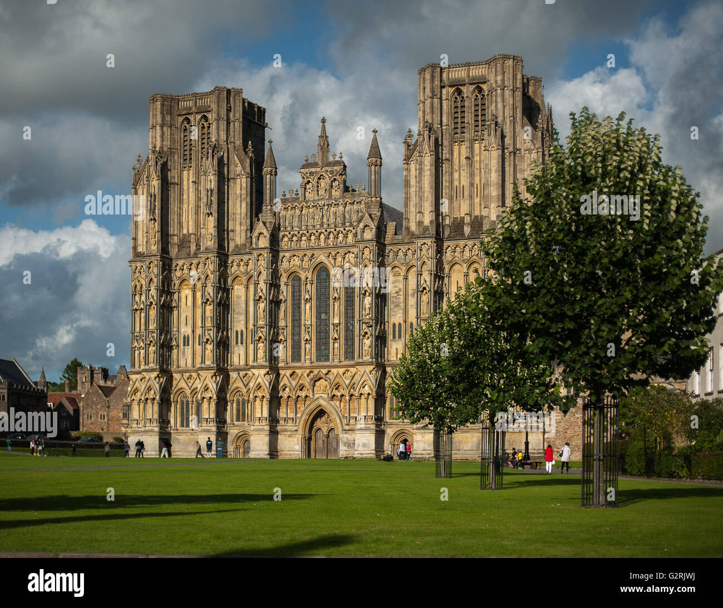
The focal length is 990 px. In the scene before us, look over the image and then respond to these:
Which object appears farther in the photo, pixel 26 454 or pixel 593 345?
pixel 26 454

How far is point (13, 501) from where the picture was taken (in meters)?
27.6

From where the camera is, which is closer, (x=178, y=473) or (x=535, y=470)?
(x=178, y=473)

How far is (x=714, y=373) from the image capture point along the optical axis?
5247cm

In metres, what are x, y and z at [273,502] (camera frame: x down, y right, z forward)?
(5.76, -2.55, 28.64)

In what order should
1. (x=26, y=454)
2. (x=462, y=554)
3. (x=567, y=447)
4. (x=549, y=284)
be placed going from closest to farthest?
(x=462, y=554) → (x=549, y=284) → (x=567, y=447) → (x=26, y=454)

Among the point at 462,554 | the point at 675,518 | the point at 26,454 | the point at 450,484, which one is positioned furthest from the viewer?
the point at 26,454

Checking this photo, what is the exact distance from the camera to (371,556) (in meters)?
17.3

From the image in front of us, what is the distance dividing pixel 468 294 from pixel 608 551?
90.0 ft

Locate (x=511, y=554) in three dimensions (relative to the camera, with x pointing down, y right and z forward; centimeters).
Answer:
(445, 267, 1758)

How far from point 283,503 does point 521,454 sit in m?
40.6

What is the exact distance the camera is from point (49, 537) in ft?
63.5

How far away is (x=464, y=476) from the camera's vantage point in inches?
1954

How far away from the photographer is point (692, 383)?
59344mm

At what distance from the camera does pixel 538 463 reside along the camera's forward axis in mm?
70188

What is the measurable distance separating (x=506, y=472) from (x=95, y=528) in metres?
39.9

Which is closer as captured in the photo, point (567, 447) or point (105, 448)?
point (567, 447)

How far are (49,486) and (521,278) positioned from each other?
59.5 ft

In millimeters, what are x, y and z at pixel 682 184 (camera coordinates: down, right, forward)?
(-3498, 9375, 28875)

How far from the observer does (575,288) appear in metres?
27.8

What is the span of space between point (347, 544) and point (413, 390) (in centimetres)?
3049

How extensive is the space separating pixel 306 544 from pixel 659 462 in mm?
31404
